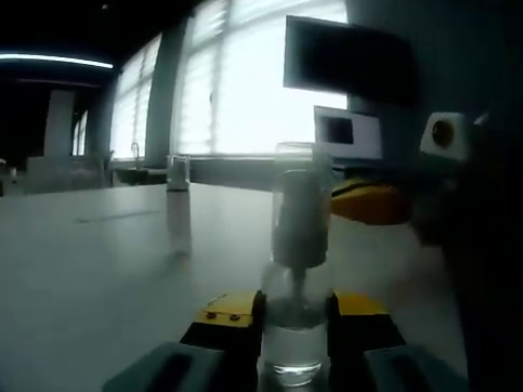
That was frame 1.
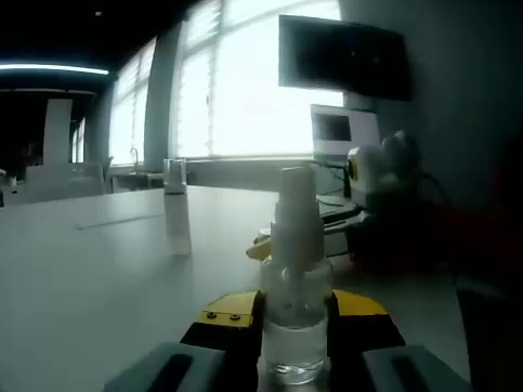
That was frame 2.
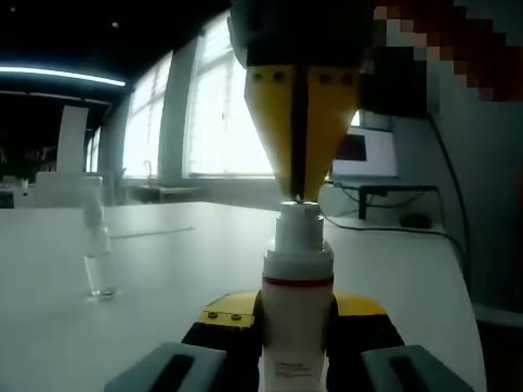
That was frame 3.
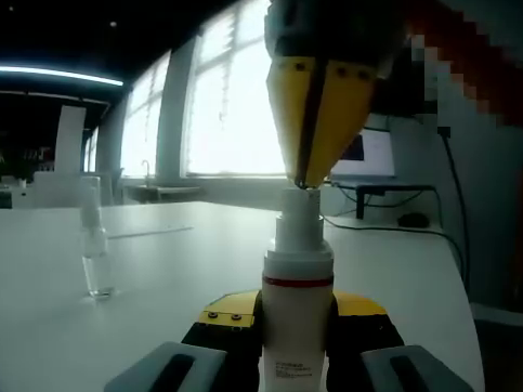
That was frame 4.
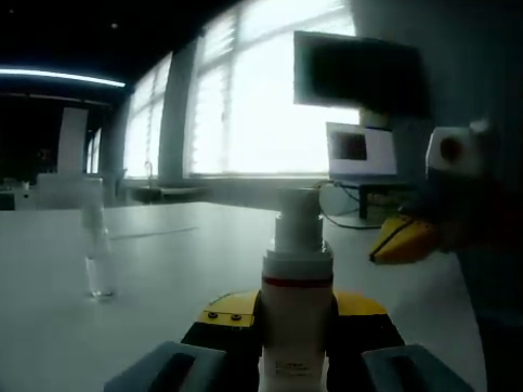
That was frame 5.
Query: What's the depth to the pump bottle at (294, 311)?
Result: 0.082 metres
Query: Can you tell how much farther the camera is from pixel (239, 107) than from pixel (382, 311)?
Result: 1.701 metres
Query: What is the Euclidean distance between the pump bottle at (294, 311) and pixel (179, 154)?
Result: 2.442 metres
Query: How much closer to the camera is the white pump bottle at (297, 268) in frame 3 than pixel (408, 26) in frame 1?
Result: 0.661 metres
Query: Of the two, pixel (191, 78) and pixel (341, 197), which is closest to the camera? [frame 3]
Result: pixel (341, 197)
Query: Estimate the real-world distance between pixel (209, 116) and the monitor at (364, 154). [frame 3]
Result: 1.625 metres
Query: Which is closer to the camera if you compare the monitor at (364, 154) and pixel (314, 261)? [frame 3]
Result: pixel (314, 261)
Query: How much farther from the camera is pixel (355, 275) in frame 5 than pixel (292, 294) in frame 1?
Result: 0.175 metres
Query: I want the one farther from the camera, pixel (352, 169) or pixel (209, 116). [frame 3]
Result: pixel (209, 116)
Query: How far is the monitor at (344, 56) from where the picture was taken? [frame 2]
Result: 0.797 metres
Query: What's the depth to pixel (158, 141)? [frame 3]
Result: 2.716 metres
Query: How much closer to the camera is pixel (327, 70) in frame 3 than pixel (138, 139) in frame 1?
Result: 2.730 metres
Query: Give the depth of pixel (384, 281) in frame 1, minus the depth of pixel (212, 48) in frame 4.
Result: -1.858 metres
